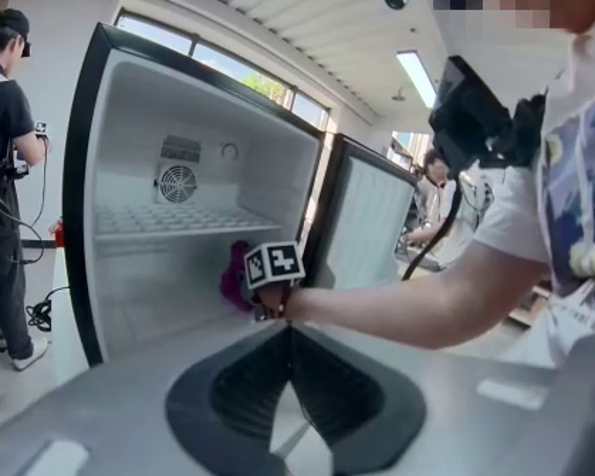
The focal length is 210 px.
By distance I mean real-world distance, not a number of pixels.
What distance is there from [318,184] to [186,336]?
394mm

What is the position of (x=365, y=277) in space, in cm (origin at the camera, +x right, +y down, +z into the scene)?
(20.2, 11.9, 62.1)

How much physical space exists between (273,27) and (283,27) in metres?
0.127

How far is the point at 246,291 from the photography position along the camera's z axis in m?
0.381

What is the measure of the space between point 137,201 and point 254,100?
0.294m

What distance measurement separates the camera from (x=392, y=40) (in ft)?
5.337

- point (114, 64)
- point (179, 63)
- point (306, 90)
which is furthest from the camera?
point (306, 90)

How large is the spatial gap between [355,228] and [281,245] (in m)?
0.223

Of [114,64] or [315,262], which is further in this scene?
[315,262]

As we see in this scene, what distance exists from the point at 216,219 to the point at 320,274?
0.243 m

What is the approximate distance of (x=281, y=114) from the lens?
0.287 meters

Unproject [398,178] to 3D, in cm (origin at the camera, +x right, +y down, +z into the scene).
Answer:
(27.3, -15.7, 53.6)

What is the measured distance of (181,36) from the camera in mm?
1586

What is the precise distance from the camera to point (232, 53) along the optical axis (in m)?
2.050

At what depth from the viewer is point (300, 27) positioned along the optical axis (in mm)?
1758

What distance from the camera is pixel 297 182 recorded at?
0.423 meters

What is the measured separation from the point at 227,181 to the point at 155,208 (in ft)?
0.609

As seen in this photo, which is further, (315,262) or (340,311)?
(315,262)

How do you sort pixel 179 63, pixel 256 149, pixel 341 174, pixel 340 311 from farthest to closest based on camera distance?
pixel 256 149 > pixel 341 174 > pixel 340 311 > pixel 179 63

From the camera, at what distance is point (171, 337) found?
1.118 feet

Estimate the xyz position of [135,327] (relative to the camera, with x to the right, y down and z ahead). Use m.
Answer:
(-0.296, 0.173, 0.325)

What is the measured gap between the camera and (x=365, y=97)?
324.9 centimetres

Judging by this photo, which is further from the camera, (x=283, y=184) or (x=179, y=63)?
(x=283, y=184)
